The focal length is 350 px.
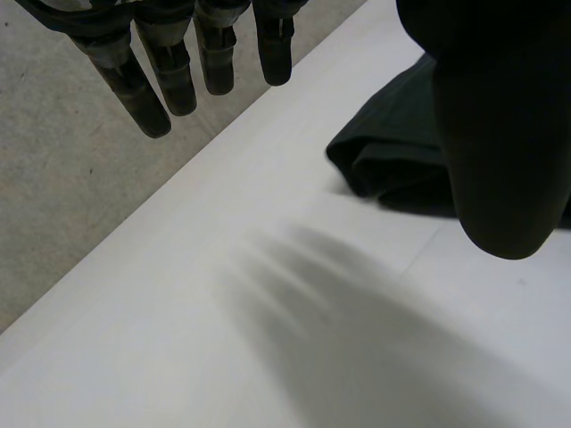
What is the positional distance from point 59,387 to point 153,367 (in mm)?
154

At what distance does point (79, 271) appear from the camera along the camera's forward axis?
59.2 centimetres

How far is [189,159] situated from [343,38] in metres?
0.380

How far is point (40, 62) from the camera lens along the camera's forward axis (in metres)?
0.524

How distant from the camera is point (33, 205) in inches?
22.22

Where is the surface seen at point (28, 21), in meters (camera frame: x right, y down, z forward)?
(-0.376, -0.284, 0.506)

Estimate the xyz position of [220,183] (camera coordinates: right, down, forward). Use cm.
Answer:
(-10.0, -5.2, 53.8)

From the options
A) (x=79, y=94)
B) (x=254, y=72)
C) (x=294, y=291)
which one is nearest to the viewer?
(x=294, y=291)

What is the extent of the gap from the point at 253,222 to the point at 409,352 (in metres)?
0.244

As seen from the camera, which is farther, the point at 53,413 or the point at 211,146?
the point at 211,146

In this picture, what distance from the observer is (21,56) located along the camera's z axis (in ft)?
1.679

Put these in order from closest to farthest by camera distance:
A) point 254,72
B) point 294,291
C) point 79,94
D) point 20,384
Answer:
point 294,291 < point 20,384 < point 79,94 < point 254,72

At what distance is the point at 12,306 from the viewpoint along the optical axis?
1.918 ft

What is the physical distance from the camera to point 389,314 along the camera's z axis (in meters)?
0.251

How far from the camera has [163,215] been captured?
0.574m

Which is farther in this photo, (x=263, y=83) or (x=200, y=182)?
(x=263, y=83)

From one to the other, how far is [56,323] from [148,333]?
0.737 ft

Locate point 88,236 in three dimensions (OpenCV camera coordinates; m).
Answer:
(-0.351, 0.035, 0.618)

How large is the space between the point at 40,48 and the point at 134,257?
34.3cm

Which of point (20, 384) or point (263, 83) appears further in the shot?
point (263, 83)

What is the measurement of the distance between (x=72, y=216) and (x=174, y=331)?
0.357m

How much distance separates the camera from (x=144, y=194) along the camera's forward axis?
648 millimetres

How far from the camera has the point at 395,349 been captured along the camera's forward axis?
0.232m
